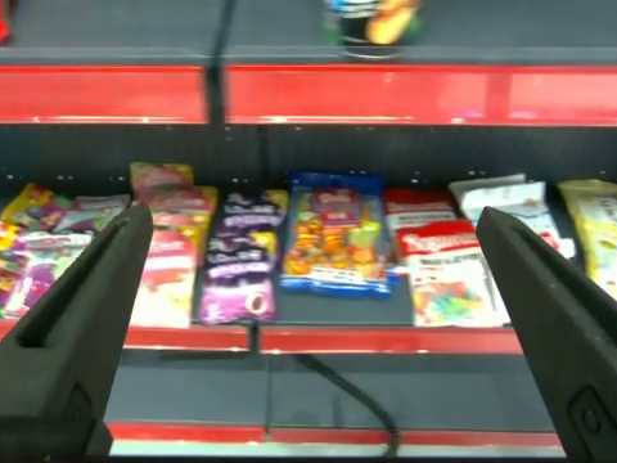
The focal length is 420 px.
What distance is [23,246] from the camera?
0.672 meters

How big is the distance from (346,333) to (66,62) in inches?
18.89

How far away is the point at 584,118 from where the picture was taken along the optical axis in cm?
31.0

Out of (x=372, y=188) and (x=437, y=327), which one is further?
(x=372, y=188)

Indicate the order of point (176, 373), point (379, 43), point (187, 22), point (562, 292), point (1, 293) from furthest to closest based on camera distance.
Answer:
point (176, 373), point (1, 293), point (187, 22), point (379, 43), point (562, 292)

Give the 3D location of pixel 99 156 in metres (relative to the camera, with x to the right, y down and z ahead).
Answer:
(-0.373, -0.133, 0.743)

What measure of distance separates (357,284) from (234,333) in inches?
7.69

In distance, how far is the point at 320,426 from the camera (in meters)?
0.911

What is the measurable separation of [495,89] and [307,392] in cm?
80.4

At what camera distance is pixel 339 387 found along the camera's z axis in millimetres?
959

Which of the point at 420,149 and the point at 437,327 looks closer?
the point at 437,327

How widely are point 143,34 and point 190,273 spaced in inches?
15.42

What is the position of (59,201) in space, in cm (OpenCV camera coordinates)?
(-45.1, -5.4, 75.1)

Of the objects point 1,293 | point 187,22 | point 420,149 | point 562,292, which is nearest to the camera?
point 562,292

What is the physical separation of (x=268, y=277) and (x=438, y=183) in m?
0.373

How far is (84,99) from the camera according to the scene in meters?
0.297

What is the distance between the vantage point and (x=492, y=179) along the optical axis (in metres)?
0.776

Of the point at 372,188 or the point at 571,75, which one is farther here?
the point at 372,188

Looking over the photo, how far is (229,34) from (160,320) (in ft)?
1.434

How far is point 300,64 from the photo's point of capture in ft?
0.962

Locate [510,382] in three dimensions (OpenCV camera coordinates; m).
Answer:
(0.459, 0.345, 0.989)

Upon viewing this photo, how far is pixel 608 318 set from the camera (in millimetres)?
89

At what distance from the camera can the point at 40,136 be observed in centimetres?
71.8
